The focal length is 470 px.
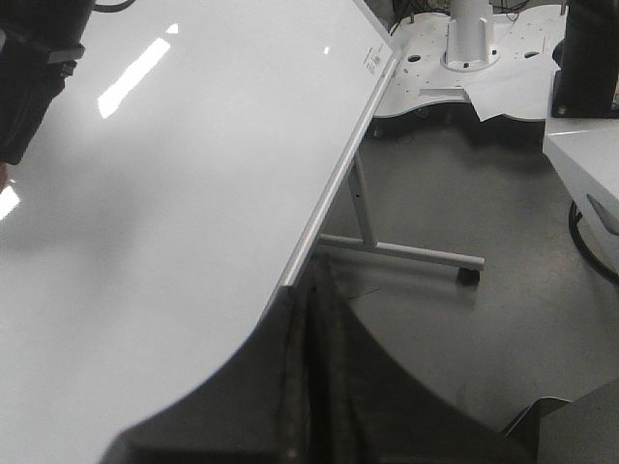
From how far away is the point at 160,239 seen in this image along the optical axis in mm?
438

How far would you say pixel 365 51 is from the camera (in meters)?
0.726

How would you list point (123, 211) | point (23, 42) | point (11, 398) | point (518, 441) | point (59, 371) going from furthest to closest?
point (518, 441) → point (123, 211) → point (59, 371) → point (11, 398) → point (23, 42)

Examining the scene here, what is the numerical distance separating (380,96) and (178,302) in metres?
0.474

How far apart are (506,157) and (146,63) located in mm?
1336

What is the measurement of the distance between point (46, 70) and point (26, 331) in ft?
0.640

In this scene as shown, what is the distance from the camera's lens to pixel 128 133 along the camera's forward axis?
439 mm

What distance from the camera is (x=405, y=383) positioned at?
0.078 m

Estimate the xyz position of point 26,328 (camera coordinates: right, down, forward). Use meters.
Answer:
(-0.211, 0.088, 0.356)

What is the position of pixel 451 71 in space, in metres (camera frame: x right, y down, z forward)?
(0.511, -0.507, 1.730)

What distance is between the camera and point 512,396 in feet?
3.388

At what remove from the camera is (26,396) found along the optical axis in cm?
34.5

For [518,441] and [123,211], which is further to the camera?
[518,441]

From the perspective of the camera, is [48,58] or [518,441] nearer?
[48,58]

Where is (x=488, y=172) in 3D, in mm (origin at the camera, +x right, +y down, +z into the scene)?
(566, -121, 1511)

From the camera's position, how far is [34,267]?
1.214ft

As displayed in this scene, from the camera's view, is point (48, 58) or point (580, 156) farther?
point (580, 156)

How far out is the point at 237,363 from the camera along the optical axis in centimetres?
8.4

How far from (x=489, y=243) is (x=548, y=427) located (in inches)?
25.02

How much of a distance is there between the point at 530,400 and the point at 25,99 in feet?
3.546

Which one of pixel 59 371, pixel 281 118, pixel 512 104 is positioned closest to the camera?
pixel 59 371

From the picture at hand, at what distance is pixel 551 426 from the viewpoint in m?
0.744

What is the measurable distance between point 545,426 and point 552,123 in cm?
53.4
